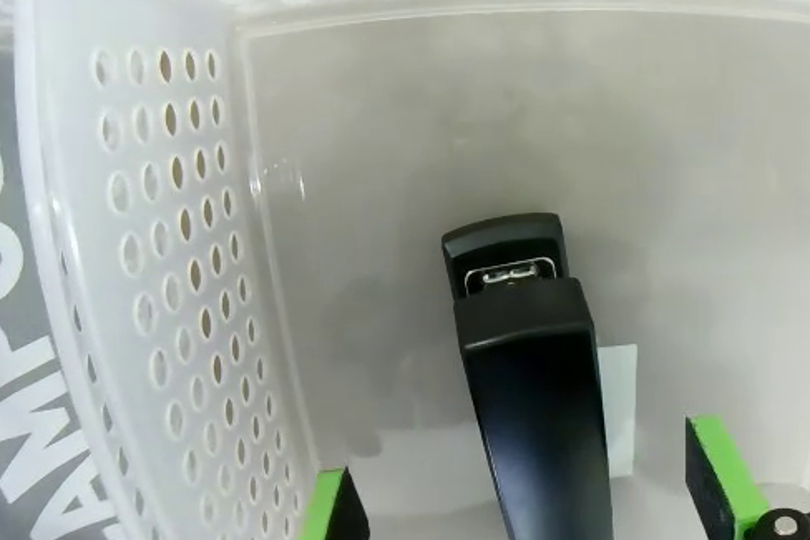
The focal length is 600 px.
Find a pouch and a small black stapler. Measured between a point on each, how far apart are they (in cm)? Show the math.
Pouch: at (22, 374), depth ≈ 14.2 cm
Small black stapler: at (528, 439), depth ≈ 13.9 cm
Gap in the image plane ≈ 15.1 cm
Depth gap = 14.2 - 13.9 = 0.3 cm
Straight-line distance = √(gap in the image plane² + depth gap²) = √(15.1² + 0.3²) = 15.1 cm
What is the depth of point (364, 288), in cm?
16.8
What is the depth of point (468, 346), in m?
0.127
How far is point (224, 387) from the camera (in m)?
0.142
